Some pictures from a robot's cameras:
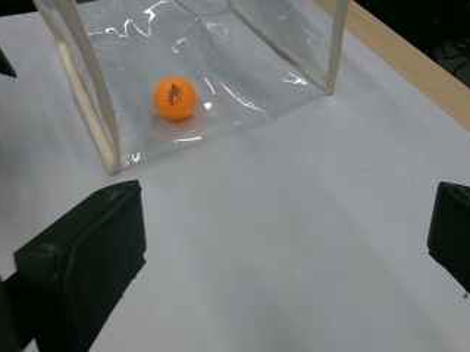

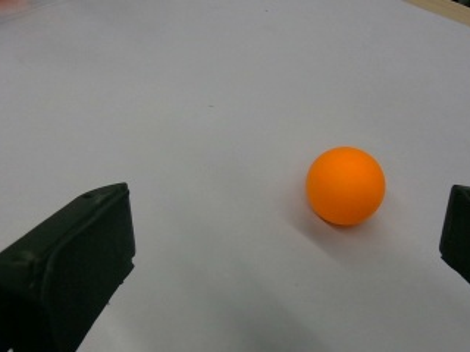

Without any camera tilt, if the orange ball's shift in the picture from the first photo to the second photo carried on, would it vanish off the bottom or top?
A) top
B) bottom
B
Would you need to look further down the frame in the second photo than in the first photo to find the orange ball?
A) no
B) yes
B
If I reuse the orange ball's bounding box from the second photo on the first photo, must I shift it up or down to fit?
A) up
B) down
A
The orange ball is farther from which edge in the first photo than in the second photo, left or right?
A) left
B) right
B
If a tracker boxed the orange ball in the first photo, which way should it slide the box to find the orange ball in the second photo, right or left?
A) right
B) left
A
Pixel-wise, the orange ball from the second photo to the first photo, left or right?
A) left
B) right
A
